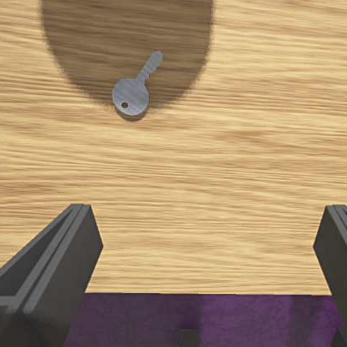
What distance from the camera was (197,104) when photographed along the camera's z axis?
0.18 meters

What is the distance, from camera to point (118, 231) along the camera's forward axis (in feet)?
0.72

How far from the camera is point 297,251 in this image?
0.22 metres

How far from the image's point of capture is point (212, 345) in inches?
62.71

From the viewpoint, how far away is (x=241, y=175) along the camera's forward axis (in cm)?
19.8

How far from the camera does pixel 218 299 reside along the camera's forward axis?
4.798ft

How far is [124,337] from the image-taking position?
1587mm

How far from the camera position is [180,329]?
155.1 cm

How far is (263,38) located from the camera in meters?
0.17

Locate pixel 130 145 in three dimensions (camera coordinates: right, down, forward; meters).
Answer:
(-0.028, -0.018, 0.195)

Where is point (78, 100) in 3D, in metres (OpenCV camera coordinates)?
(-0.058, -0.045, 0.187)
